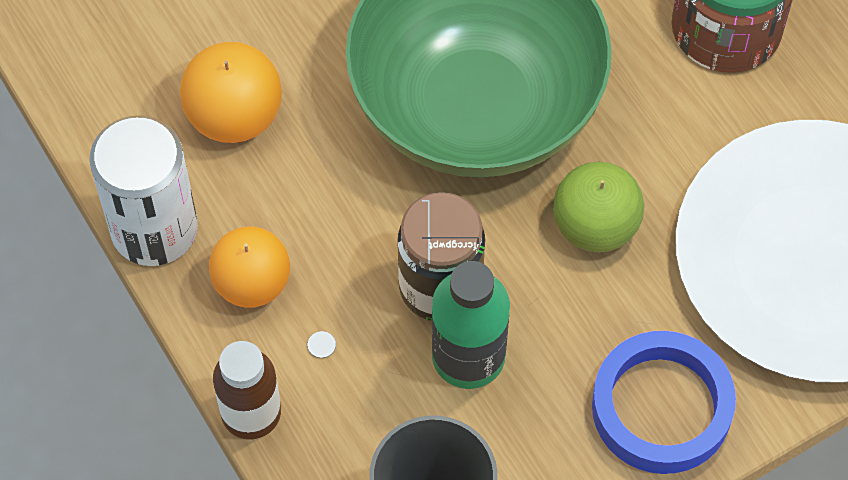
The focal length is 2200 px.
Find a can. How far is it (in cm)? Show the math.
Position in the image: (144, 190)
Opposite edges: (101, 201), (188, 180)
Size in the image = √((188 − 101)² + (201 − 180)²) = 89 px
Physical size ≈ 6.4 cm
Distance from the camera = focal length × physical size ÷ size in the image = 2200 × 6.4 ÷ 89 = 158.2 cm
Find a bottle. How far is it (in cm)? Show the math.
Position in the image: (470, 326)
Opposite edges: (432, 325), (508, 325)
Size in the image = 508 − 432 = 76 px
Physical size ≈ 5.3 cm
Distance from the camera = focal length × physical size ÷ size in the image = 2200 × 5.3 ÷ 76 = 153.4 cm
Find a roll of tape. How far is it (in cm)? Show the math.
Position in the image: (685, 356)
Opposite edges: (596, 379), (730, 424)
Size in the image = √((730 − 596)² + (424 − 379)²) = 141 px
Physical size ≈ 10.0 cm
Distance from the camera = focal length × physical size ÷ size in the image = 2200 × 10.0 ÷ 141 = 156.0 cm
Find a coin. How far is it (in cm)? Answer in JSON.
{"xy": [321, 344], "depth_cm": 162.2}
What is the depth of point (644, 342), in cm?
159.9
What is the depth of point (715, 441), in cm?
156.6
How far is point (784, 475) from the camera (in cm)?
256.3
